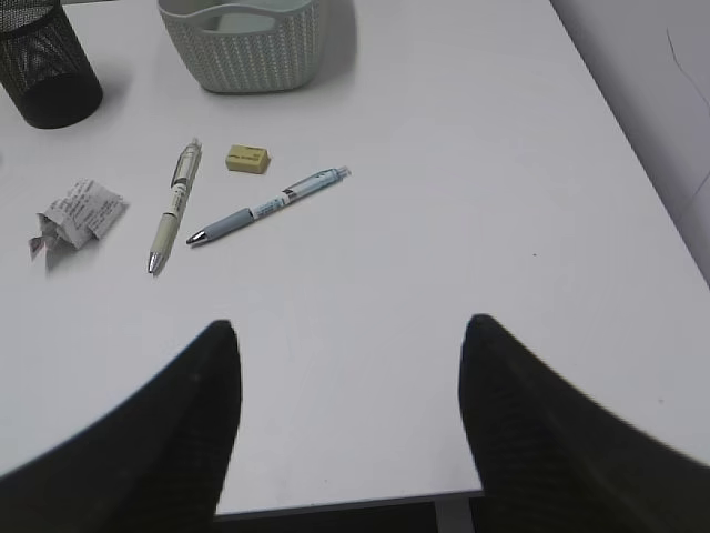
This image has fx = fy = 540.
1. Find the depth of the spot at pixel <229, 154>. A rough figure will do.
about 47 centimeters
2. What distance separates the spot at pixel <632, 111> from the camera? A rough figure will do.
about 49 centimeters
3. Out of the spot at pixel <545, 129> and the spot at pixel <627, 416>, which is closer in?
the spot at pixel <627, 416>
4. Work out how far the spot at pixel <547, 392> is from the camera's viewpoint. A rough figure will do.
about 9 centimeters
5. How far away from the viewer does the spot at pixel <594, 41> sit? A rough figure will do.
about 55 centimeters
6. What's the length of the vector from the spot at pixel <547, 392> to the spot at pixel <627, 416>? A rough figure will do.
about 28 centimeters
